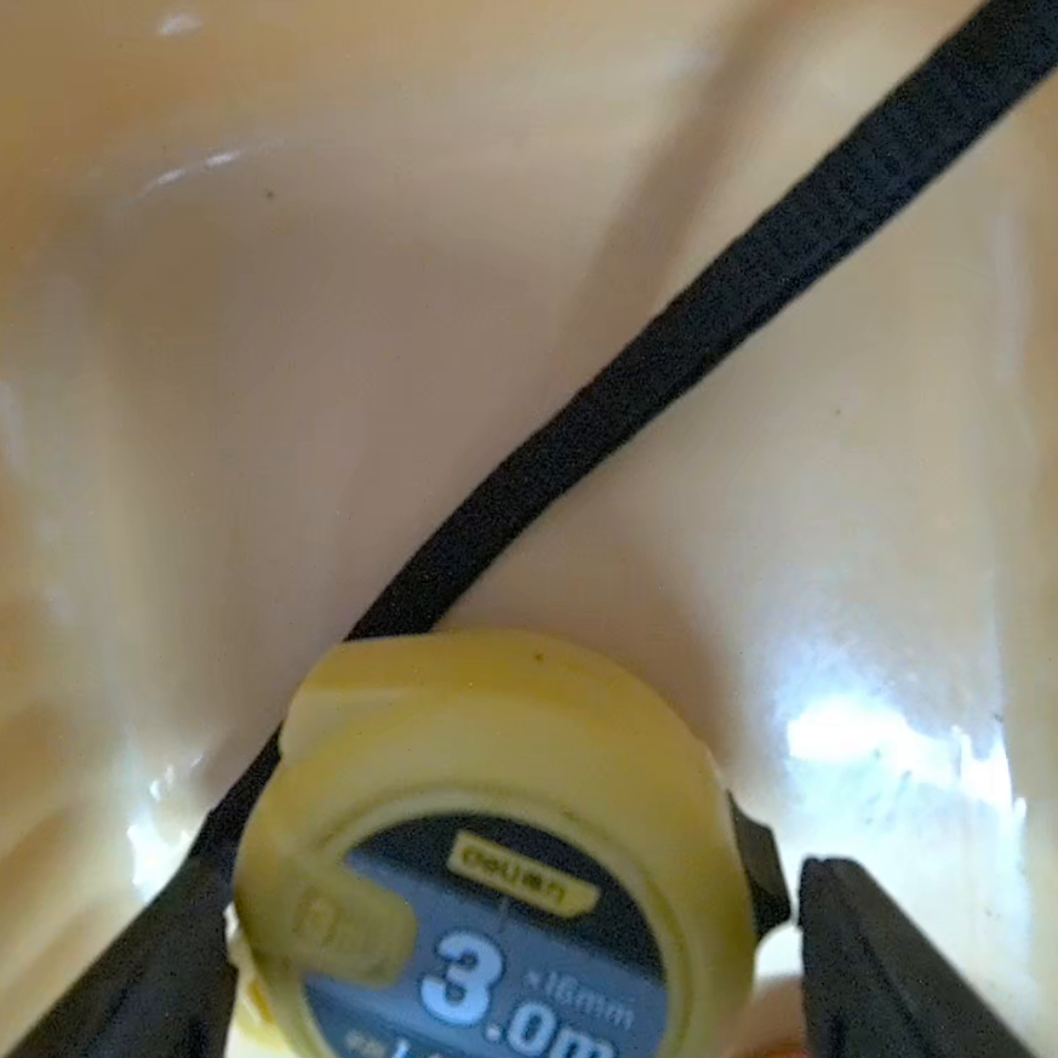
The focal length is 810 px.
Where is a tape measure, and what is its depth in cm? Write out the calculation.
Position in the image: (501, 922)
Opposite edges: (258, 800), (748, 992)
Size in pixels = √((748 - 258)² + (992 - 800)²) = 526 px
Actual size ≈ 5.7 cm
Distance from the camera = focal length × actual size / size in pixels = 810 × 5.7 / 526 = 8.8 cm
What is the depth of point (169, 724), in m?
0.122
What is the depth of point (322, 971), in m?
0.091
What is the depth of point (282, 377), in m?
0.111
